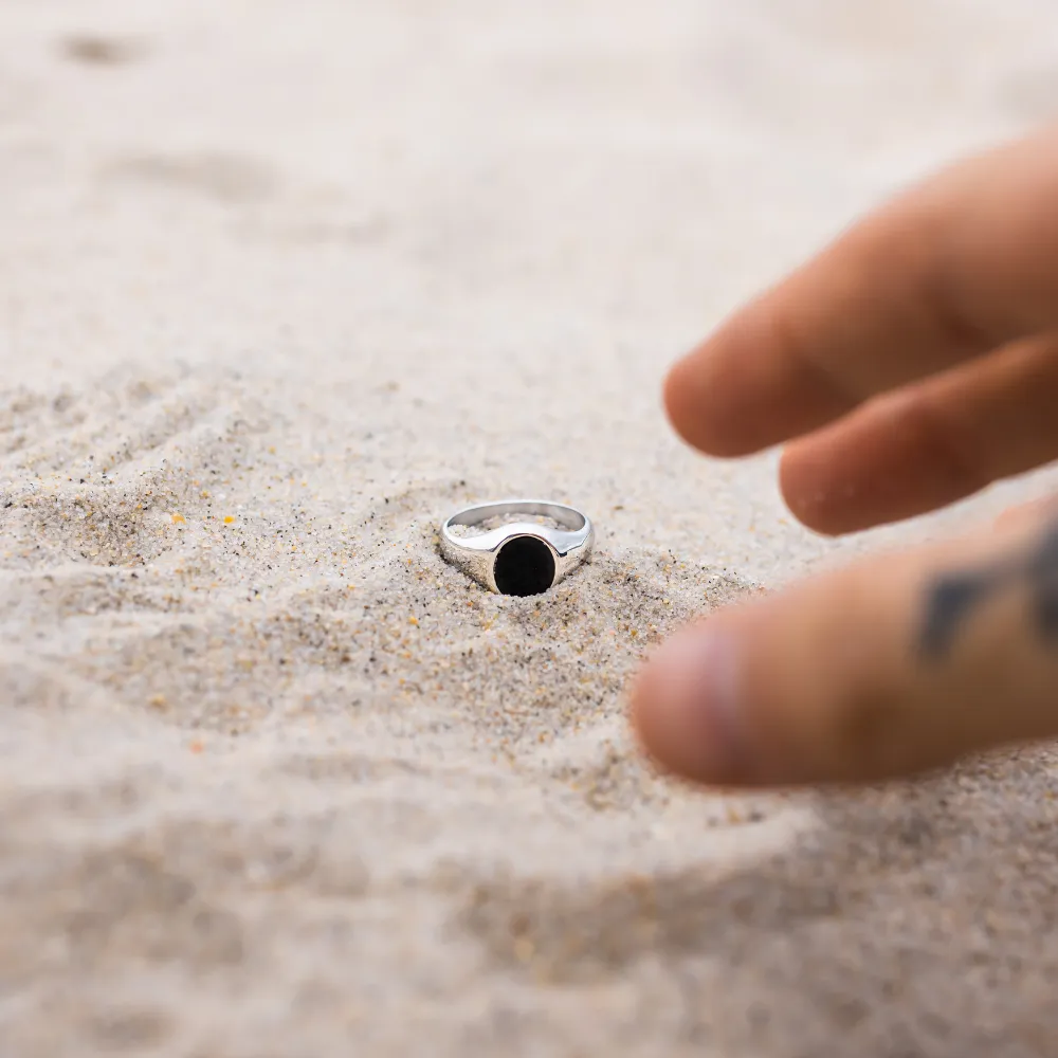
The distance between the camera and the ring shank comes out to 9.8 in.
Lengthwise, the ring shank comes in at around 0.8 in.
